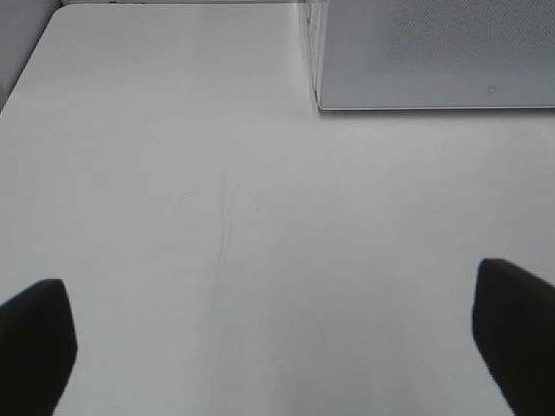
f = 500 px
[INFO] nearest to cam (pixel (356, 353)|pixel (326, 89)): pixel (356, 353)
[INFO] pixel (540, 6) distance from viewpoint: 43.4 cm
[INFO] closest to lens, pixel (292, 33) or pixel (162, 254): pixel (162, 254)
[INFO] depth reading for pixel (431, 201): 46.7 cm
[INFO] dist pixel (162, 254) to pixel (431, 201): 25.0 cm
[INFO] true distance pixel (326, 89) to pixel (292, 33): 17.9 cm
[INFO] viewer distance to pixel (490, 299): 11.5 cm
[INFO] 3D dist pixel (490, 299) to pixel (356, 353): 27.6 cm
